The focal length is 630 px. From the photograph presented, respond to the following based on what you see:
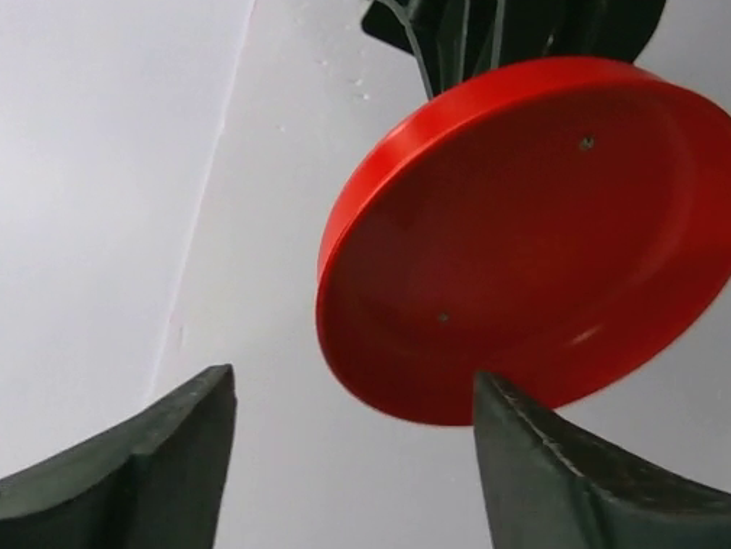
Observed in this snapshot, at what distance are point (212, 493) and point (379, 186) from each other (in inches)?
2.82

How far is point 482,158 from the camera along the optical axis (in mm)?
153

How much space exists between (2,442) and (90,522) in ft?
1.957

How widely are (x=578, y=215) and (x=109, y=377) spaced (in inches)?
20.01

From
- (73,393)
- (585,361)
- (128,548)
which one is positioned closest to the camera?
(128,548)

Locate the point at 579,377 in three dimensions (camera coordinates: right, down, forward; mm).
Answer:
(66, 32, 192)

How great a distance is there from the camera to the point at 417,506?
22.79 inches

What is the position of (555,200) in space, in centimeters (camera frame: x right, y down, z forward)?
(4.9, -1.9, 16.4)

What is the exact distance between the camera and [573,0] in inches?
6.97

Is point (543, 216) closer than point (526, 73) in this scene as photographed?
No

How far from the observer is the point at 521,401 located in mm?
118

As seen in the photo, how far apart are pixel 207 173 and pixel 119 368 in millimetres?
197

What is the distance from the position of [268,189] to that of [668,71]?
0.391 meters

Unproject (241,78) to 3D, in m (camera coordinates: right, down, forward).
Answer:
(-0.113, -0.177, 0.576)

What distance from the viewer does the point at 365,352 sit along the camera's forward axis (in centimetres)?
17.1

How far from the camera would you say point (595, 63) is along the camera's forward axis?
132 mm

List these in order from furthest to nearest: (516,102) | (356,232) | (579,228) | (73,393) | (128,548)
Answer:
1. (73,393)
2. (579,228)
3. (356,232)
4. (516,102)
5. (128,548)

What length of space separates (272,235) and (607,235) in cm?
43.0

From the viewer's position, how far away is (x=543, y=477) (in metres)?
0.092

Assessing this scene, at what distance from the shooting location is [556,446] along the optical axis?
0.093 m

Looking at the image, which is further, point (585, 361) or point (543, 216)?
point (585, 361)

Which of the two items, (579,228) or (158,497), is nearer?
(158,497)

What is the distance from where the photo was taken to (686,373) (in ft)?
1.913
